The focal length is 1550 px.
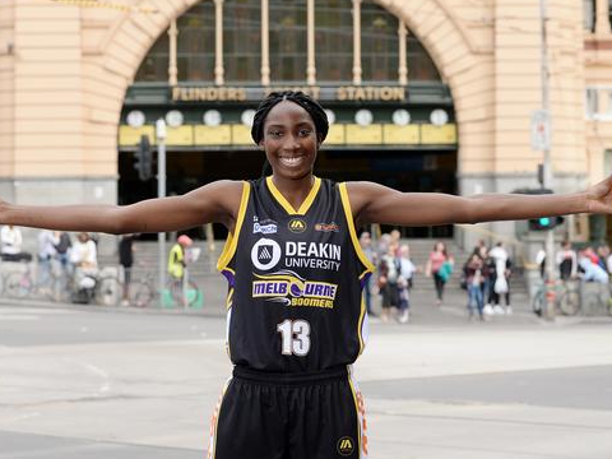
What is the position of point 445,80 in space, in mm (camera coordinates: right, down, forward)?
(4395, -4677, 48768)

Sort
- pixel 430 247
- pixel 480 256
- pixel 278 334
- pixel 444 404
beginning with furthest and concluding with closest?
pixel 430 247
pixel 480 256
pixel 444 404
pixel 278 334

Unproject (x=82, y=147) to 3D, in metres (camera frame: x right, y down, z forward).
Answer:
(-6.87, -2.52, 47.39)

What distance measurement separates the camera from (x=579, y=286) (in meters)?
35.2

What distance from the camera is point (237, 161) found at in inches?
2122

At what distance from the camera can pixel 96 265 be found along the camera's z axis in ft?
113

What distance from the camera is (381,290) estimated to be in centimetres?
3227

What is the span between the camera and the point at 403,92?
48.6 metres

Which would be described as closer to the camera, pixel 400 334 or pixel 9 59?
pixel 400 334

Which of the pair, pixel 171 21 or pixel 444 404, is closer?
pixel 444 404

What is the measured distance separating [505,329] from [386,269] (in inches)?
128

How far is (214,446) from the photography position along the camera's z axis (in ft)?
17.9

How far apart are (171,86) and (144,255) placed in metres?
6.12

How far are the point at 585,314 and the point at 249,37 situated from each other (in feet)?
59.1

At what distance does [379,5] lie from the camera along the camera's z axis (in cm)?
4900

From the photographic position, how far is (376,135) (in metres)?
49.3

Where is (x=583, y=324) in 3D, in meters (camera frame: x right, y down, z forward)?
(5.93, 2.03, 33.17)

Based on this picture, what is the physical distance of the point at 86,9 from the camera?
156 feet

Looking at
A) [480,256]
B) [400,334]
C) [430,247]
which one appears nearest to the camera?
[400,334]

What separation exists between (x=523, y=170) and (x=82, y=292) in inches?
709

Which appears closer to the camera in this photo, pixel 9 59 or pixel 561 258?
pixel 561 258

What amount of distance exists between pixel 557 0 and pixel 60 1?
1520 centimetres

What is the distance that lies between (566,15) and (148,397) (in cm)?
3510
